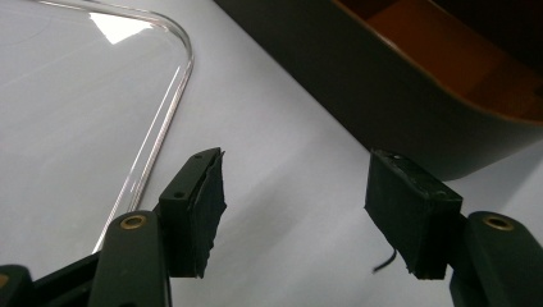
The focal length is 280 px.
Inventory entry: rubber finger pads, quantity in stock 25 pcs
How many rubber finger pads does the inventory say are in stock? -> The inventory lists 25 pcs in stock.
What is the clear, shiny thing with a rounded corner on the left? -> A clear plastic tray or lid
From this vantage point, how far off is the tray wall near (384, 96)? Measure in centimeters. Tell me briefly. -> 12 centimeters from the camera.
Is point (425, 253) nearer the camera than point (350, 255) is? -> Yes.
How much more remote from the camera is point (389, 23) than point (228, 142)? Measure in centimeters. Tell me briefly. -> Roughly 4 centimeters farther from the camera.
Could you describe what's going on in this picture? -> Two dark gripper fingers are held apart over a pale, plain surface. Part of a container with dark outer sides is at the upper right, and a transparent object with a rounded edge is at the left. Nothing is held between the fingers.
What's the camera depth reading for point (471, 188)? Measure in centimeters. Tell me briefly. -> Estimated at 15 centimeters.
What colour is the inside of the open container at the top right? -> The inside is orange-brown.
